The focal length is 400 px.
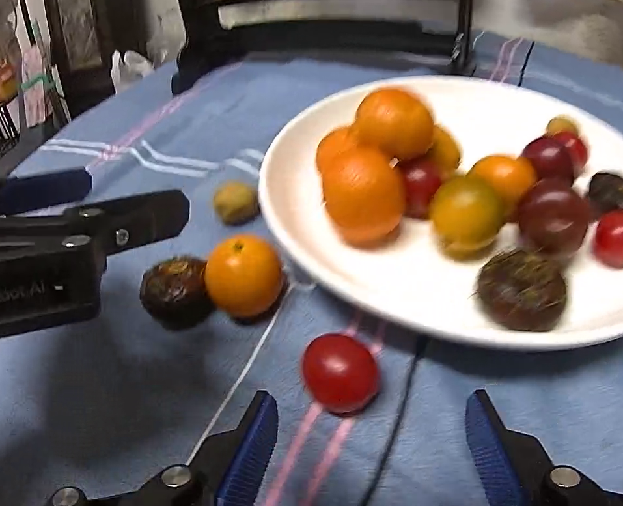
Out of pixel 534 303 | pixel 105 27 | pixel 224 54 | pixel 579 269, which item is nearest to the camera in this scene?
pixel 534 303

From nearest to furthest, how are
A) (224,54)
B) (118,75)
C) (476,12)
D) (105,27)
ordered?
(224,54) < (476,12) < (118,75) < (105,27)

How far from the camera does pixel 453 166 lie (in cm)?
21.4

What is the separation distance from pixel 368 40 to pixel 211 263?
33.8cm

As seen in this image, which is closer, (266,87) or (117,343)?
(117,343)

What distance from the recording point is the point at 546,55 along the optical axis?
0.435m

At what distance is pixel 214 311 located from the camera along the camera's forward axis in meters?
0.198

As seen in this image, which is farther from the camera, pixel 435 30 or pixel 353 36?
pixel 353 36

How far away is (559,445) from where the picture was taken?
0.395 ft

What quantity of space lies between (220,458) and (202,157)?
0.907 feet

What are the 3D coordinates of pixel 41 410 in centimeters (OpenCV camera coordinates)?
(-14.9, 7.7, 16.8)

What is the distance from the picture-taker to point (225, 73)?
1.570ft

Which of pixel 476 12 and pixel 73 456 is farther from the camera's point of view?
pixel 476 12

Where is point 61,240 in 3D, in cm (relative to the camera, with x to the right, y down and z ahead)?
(-6.6, -0.5, 9.0)

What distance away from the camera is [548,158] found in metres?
0.200

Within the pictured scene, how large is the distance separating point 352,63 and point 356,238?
0.330 metres

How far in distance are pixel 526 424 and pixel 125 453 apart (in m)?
0.170

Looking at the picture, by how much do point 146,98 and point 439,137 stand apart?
414 mm

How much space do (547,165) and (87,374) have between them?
279mm

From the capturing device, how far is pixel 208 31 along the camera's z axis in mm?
480

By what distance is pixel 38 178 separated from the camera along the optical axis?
16.7 centimetres

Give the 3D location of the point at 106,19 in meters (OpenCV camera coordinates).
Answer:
(-0.794, -0.877, 1.172)

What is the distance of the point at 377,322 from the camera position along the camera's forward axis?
176 mm
